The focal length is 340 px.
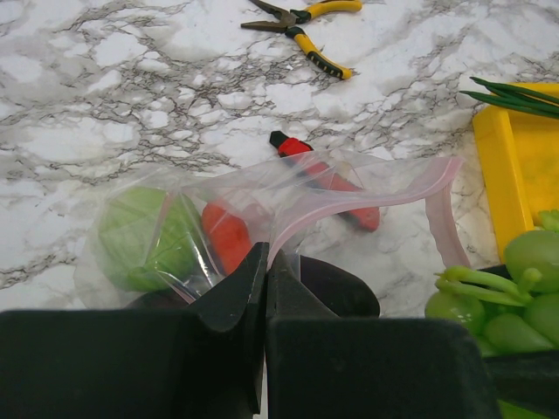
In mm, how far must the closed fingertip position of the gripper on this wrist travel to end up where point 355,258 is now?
260

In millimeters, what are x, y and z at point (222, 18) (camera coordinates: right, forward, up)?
(-74, 421, 242)

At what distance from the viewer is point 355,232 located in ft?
1.30

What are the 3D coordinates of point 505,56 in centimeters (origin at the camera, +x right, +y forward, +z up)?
(32.0, 48.4, 22.5)

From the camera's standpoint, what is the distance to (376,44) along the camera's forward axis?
0.45 meters

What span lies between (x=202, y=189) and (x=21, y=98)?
0.722 feet

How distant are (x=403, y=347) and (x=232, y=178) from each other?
36.1 centimetres

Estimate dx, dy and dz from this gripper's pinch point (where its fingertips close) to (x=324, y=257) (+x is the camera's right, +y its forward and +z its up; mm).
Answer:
(54, 237, -30)

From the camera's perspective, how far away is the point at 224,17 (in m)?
0.42

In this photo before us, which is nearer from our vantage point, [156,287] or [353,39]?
[156,287]

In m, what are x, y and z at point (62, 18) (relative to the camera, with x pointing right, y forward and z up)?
(-0.252, 0.388, 0.224)

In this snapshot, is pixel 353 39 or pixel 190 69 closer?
pixel 190 69

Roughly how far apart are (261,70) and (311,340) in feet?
1.41

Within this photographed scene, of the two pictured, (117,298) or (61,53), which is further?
(61,53)

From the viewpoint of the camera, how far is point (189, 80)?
1.310ft

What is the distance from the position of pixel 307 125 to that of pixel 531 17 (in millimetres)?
401

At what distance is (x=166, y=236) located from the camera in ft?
0.97

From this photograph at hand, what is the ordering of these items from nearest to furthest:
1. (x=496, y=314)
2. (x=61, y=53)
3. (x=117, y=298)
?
(x=496, y=314) < (x=117, y=298) < (x=61, y=53)

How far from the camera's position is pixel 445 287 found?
0.12m

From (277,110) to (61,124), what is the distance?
0.782 feet

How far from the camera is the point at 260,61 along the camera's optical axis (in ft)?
1.37

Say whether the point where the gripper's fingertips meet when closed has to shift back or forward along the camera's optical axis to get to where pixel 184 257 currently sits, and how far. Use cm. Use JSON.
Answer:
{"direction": "forward", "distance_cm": 14.3}

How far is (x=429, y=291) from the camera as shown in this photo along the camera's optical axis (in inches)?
15.68

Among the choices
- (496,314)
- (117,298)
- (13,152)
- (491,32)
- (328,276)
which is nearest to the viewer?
(496,314)

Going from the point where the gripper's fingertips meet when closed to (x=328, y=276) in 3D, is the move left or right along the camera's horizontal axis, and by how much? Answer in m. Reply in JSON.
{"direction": "right", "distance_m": 0.040}

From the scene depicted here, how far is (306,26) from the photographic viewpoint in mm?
438

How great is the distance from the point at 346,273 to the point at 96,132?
1.007 feet
